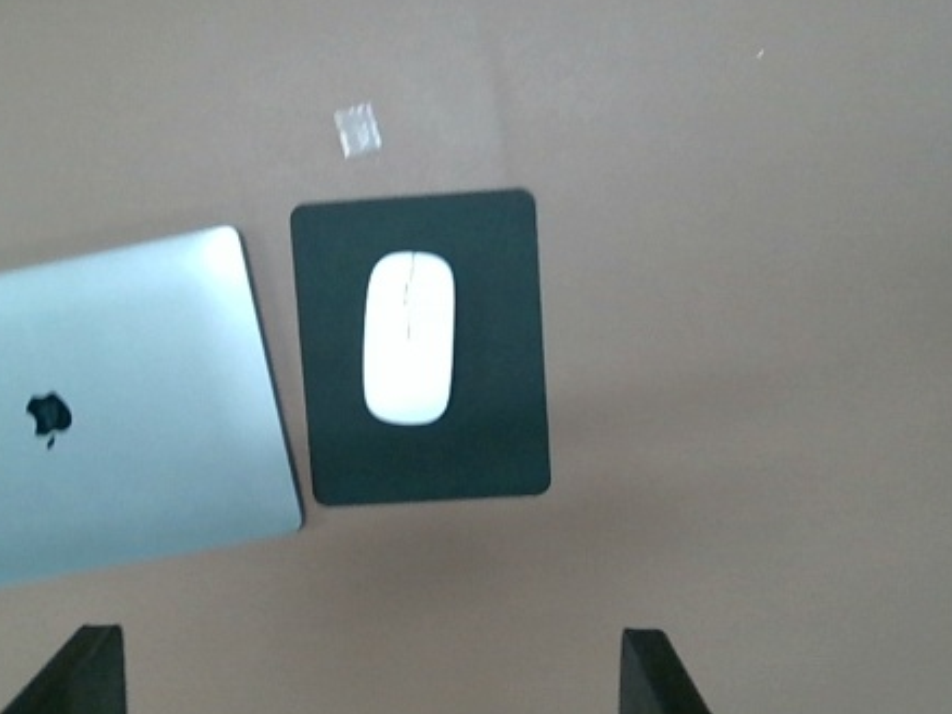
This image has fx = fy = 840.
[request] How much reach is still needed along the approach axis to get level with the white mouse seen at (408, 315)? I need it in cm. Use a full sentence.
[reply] For the fingertips to be even with the white mouse seen at (408, 315), the arm must advance 38.3 cm.
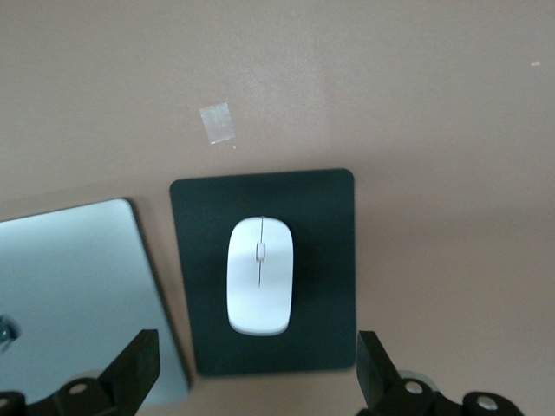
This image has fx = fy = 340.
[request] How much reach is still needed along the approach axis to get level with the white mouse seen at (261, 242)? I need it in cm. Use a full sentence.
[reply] For the fingertips to be even with the white mouse seen at (261, 242), the arm must advance 13.1 cm.
